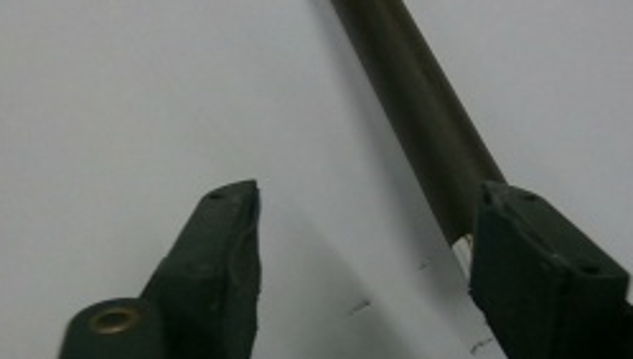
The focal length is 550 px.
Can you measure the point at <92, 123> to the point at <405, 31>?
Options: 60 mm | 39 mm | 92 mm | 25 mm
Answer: 92 mm
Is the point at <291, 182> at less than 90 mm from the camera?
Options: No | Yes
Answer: No
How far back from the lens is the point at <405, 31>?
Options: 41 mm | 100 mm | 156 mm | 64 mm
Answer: 156 mm
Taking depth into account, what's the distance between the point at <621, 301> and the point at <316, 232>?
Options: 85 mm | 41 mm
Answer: 85 mm
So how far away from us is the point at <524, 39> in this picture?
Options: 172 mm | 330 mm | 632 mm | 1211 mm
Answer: 172 mm
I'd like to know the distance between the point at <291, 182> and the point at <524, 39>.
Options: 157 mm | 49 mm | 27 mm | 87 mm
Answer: 87 mm
